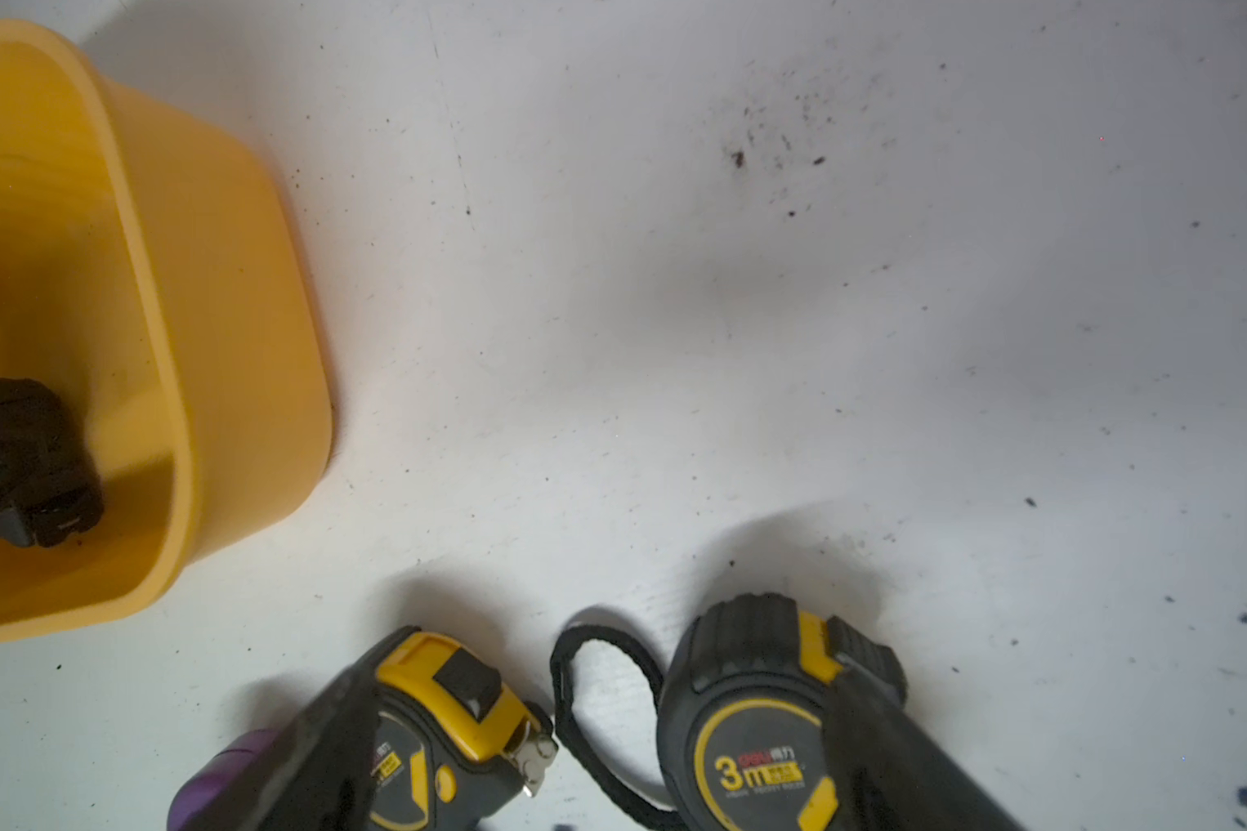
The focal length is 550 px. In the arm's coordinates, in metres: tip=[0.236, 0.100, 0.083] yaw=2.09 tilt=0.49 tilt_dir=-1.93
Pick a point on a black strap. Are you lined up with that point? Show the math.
Black strap: at (659, 819)
Going straight down, the gripper lands at: (675, 538)
Offset right in the picture: about -0.003 m
Offset up in the picture: about -0.087 m
Picture right, in the arm's axes = (cos(yaw), sin(yaw)) = (cos(2.09), sin(2.09)) = (-0.496, 0.868)
Picture up, in the arm's axes = (-sin(yaw), cos(yaw)) = (-0.868, -0.496)
Move = offset right * picture right + offset up * picture up = -0.003 * (-0.496, 0.868) + (-0.087) * (-0.868, -0.496) = (0.077, 0.041) m
New position = tip + move = (0.236, 0.100) + (0.077, 0.041) = (0.313, 0.141) m
Distance to move = sqrt(0.077^2 + 0.041^2) = 0.087 m
Lined up (within 0.02 m)? 0.087 >= 0.02, so no
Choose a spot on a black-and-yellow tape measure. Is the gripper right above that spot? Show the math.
Black-and-yellow tape measure: at (757, 663)
Going straight down, the gripper lands at: (675, 538)
Offset right in the picture: about 0.026 m
Offset up in the picture: about -0.014 m
Picture right, in the arm's axes = (cos(yaw), sin(yaw)) = (cos(2.09), sin(2.09)) = (-0.496, 0.868)
Picture up, in the arm's axes = (-sin(yaw), cos(yaw)) = (-0.868, -0.496)
Move = offset right * picture right + offset up * picture up = 0.026 * (-0.496, 0.868) + (-0.014) * (-0.868, -0.496) = (-0.001, 0.030) m
New position = tip + move = (0.236, 0.100) + (-0.001, 0.030) = (0.235, 0.130) m
Distance to move = sqrt((-0.001)^2 + 0.030^2) = 0.030 m
Lined up (within 0.02 m)? 0.030 >= 0.02, so no
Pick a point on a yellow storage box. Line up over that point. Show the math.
Yellow storage box: at (42, 230)
Going straight down, the gripper lands at: (675, 538)
Offset right in the picture: about -0.283 m
Offset up in the picture: about 0.099 m
Picture right, in the arm's axes = (cos(yaw), sin(yaw)) = (cos(2.09), sin(2.09)) = (-0.496, 0.868)
Picture up, in the arm's axes = (-sin(yaw), cos(yaw)) = (-0.868, -0.496)
Move = offset right * picture right + offset up * picture up = -0.283 * (-0.496, 0.868) + 0.099 * (-0.868, -0.496) = (0.054, -0.295) m
New position = tip + move = (0.236, 0.100) + (0.054, -0.295) = (0.290, -0.195) m
Distance to move = sqrt(0.054^2 + (-0.295)^2) = 0.300 m
Lined up already (within 0.02 m)? 0.300 >= 0.02, so no
